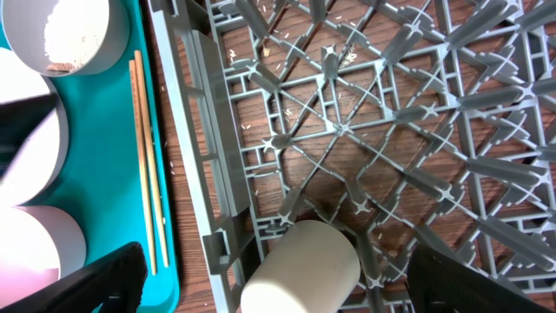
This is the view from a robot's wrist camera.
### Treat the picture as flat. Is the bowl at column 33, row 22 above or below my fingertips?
above

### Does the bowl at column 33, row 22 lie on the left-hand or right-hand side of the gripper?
left

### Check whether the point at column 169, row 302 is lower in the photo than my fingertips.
yes

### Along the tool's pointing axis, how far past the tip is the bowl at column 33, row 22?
25.0 cm

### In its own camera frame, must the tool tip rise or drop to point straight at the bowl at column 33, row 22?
up

